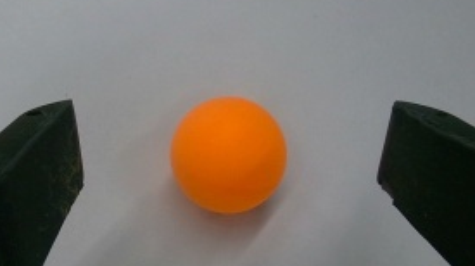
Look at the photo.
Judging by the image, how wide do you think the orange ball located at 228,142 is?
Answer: 3.7 cm
